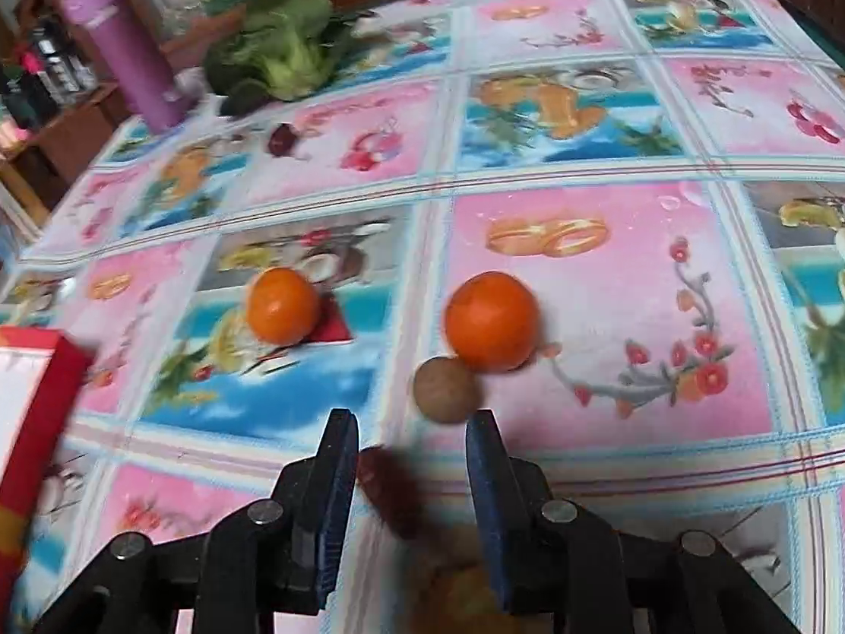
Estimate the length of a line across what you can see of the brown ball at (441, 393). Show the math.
Physical size: about 2.1 cm
Endpoints: (422, 413), (468, 368)
Size in the image = sqrt((468 - 422)^2 + (413 - 368)^2) = 64 px
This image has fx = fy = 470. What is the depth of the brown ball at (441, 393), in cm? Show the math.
Distance = focal length * physical size / size in the image = 470 * 2.1 / 64 = 15.4 cm
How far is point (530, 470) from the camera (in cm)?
9.4
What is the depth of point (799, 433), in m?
0.110
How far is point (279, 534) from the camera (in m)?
0.073
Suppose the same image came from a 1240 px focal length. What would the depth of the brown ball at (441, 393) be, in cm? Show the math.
Distance = focal length * physical size / size in the image = 1240 * 2.1 / 64 = 40.7 cm
